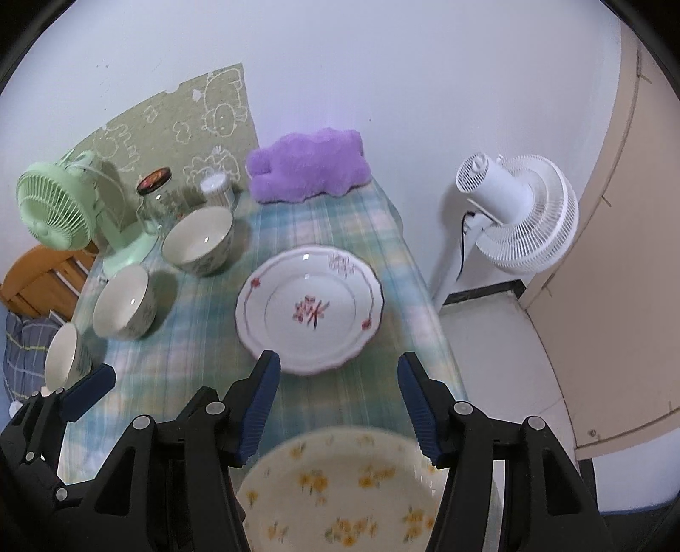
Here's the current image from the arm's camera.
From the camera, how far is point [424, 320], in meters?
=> 0.309m
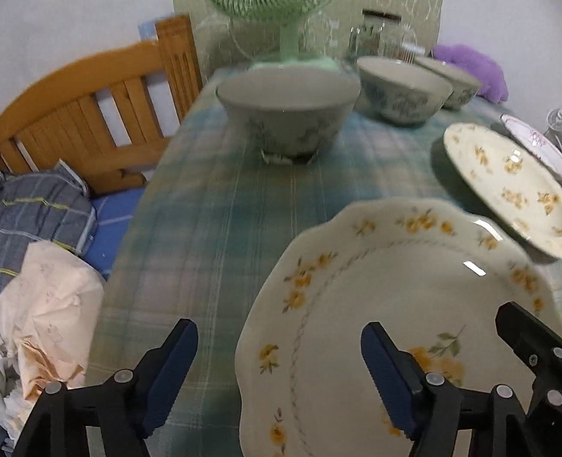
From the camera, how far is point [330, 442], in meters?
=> 0.096m
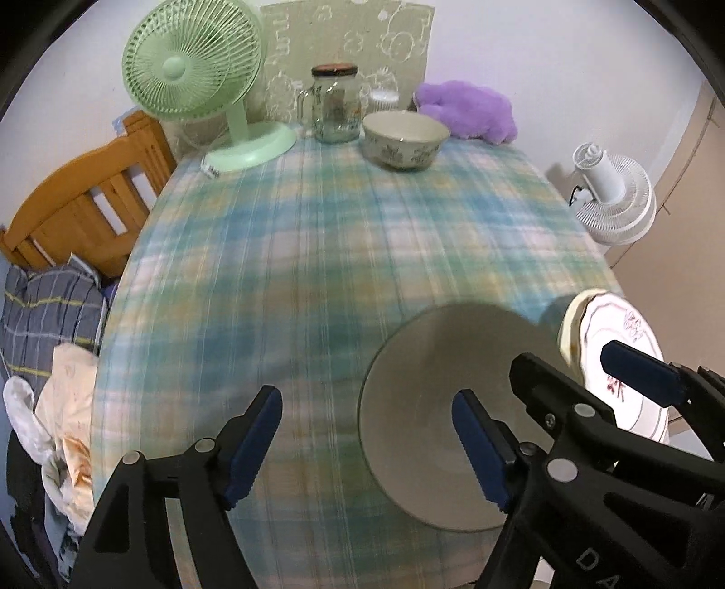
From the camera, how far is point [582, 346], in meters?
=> 0.182m
